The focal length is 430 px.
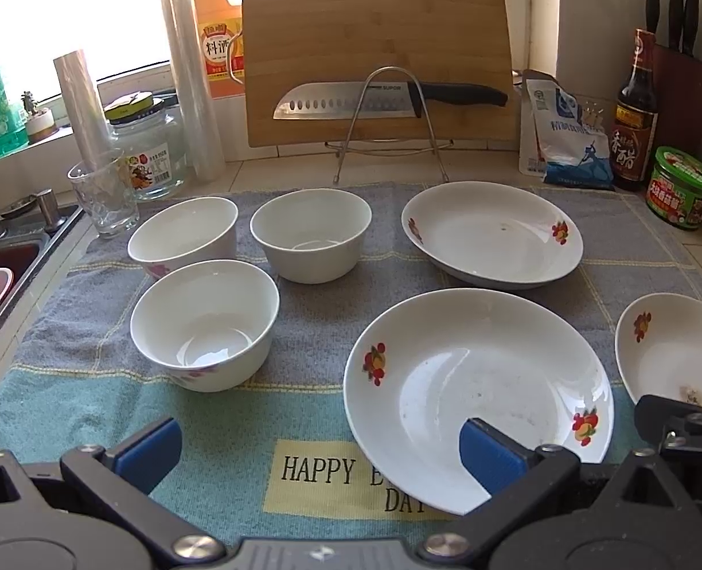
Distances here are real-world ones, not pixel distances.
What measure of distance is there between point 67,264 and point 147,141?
19.6cm

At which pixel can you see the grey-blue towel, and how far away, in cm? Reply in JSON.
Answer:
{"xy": [109, 417], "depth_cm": 27.9}

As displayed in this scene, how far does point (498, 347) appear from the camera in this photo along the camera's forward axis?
1.016 ft

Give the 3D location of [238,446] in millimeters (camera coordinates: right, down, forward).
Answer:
(-74, 106, 264)

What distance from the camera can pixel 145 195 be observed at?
55.1cm

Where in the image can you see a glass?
[104, 200]

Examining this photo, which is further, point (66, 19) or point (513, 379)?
point (66, 19)

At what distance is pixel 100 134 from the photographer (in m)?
0.506

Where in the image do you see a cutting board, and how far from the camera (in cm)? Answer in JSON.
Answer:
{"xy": [375, 55], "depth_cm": 49.5}

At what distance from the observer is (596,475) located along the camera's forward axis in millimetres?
81

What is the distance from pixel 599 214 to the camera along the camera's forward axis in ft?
1.559

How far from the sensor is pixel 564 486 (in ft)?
0.256

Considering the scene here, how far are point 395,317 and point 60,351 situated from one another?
1.014ft

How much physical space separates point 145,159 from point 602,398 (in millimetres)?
573

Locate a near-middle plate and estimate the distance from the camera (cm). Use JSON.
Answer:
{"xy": [476, 388], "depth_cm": 28.5}

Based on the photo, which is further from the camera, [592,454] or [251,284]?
[251,284]

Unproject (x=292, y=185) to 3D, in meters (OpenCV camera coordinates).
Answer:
(-0.076, -0.132, 0.554)

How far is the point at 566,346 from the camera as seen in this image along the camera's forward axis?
11.17 inches

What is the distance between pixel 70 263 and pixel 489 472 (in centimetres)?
52.7

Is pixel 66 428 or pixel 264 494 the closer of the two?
pixel 264 494

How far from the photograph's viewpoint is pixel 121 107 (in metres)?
0.480

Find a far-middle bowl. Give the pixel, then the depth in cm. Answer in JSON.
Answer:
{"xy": [311, 234], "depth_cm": 42.4}
